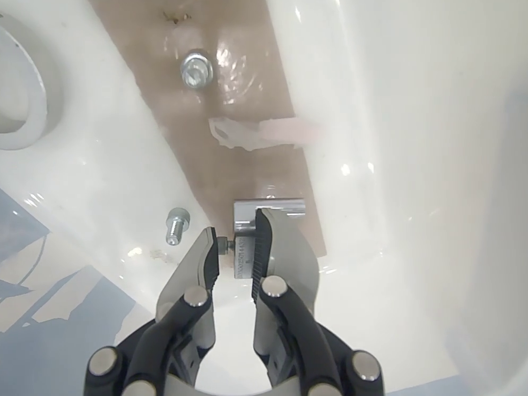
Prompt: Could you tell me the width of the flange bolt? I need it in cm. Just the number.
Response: 1.3

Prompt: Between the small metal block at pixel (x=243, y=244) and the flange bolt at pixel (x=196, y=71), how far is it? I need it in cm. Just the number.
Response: 7.9

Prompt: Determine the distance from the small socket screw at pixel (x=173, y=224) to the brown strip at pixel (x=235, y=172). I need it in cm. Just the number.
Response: 4.3

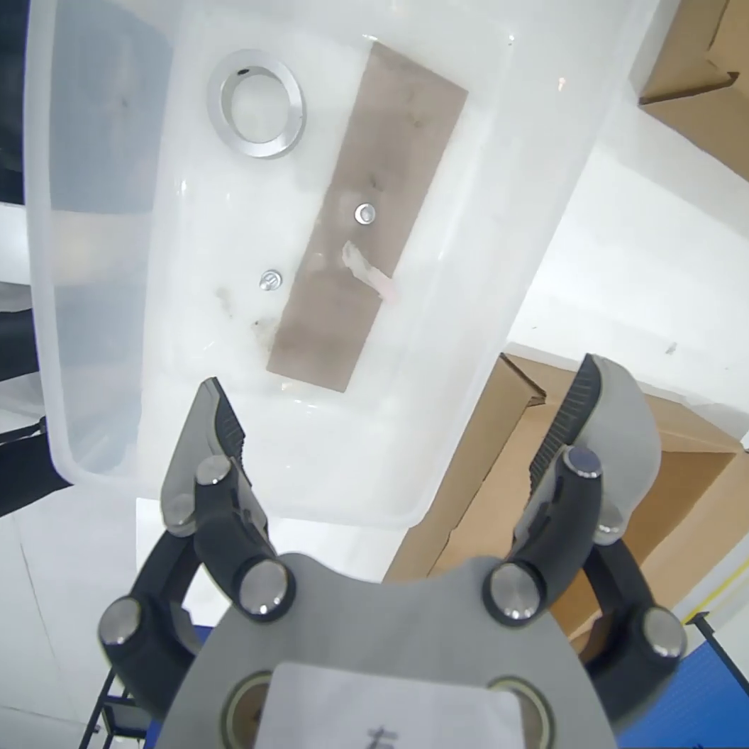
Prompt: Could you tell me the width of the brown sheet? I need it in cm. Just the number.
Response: 5.9

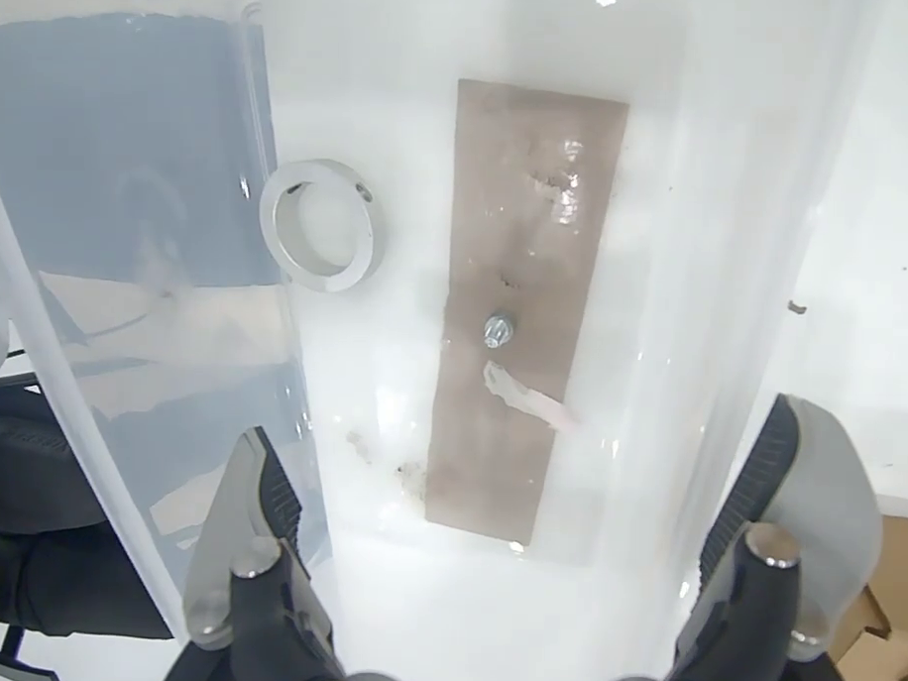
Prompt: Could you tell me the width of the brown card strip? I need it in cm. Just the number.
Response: 5.8

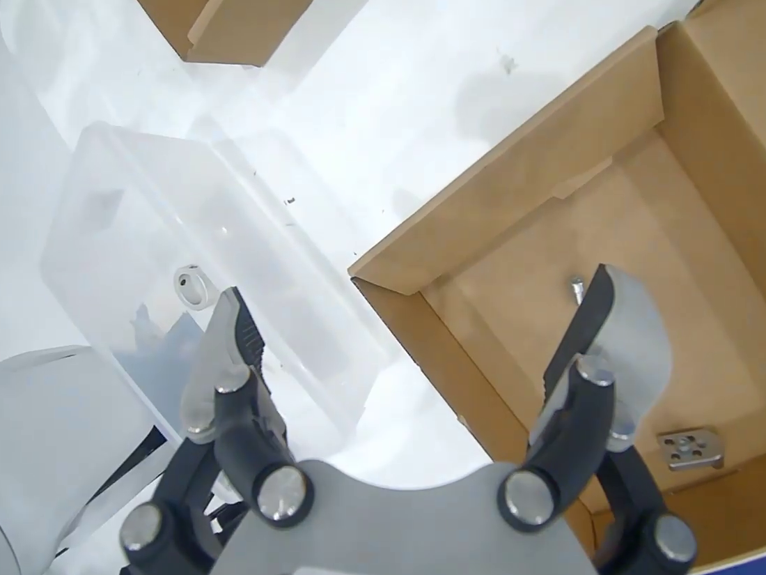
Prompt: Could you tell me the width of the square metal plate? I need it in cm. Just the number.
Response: 2.8

